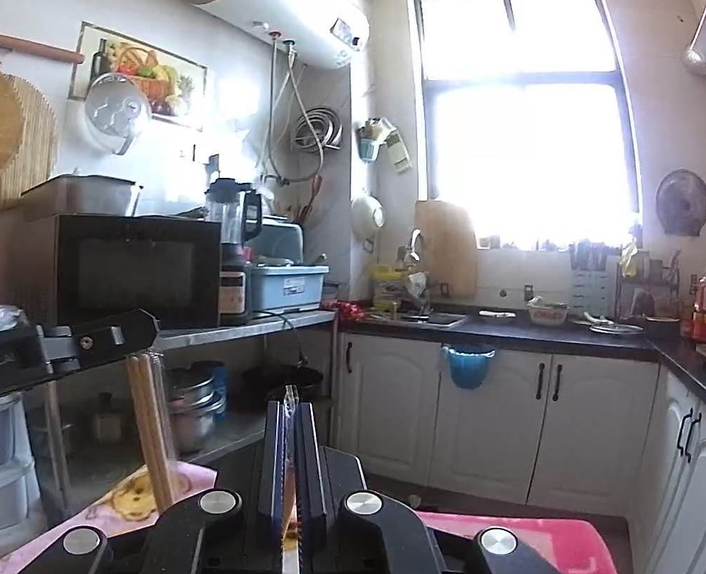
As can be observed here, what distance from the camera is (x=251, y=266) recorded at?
1.358 meters

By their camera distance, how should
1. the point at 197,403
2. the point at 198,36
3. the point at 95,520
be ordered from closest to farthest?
the point at 95,520 → the point at 197,403 → the point at 198,36

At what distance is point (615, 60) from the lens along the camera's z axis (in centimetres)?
176.2

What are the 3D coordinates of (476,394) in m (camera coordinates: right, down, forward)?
(0.456, 0.380, 1.507)

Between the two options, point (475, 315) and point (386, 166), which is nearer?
point (475, 315)

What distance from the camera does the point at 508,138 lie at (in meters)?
2.078

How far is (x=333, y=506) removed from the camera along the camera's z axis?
0.080 metres

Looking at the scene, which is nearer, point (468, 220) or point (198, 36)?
point (198, 36)

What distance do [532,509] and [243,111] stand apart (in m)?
1.999

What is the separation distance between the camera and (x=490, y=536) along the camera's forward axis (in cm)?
6.8

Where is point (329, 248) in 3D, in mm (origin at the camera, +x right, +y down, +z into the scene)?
(-109, -183, 2062)

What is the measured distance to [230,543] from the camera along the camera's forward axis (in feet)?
0.222

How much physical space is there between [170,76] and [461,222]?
1.460 meters

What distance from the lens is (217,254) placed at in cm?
98.9

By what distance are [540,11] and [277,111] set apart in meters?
1.646

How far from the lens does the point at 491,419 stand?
148.0cm

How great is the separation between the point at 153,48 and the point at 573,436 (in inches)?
80.62
